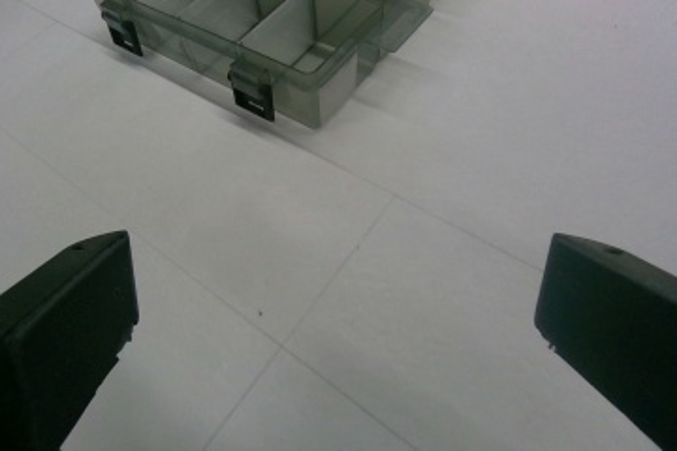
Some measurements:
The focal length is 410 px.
The physical width of the black latch located at (x=251, y=79) comes out to 2.8 cm.
In camera coordinates, the black latch located at (x=251, y=79) has a depth of 21.3 cm.
